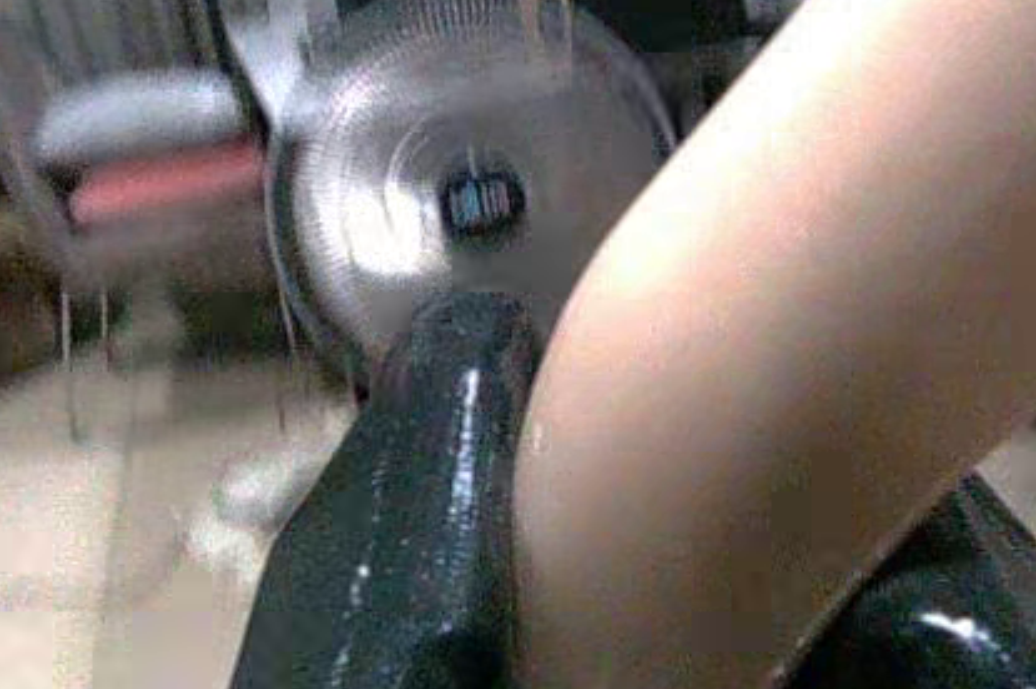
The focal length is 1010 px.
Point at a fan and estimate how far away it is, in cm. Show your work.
Pixel: (458, 151)
Edges: (322, 351), (555, 3)
Apparent span = √((555 - 322)² + (351 - 3)²) = 419 px
True span ≈ 42.8 cm
Depth = focal length · true span / apparent span = 1010 · 42.8 / 419 = 103.2 cm
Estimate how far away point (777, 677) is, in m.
0.061
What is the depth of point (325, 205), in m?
0.999
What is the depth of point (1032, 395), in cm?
6.9
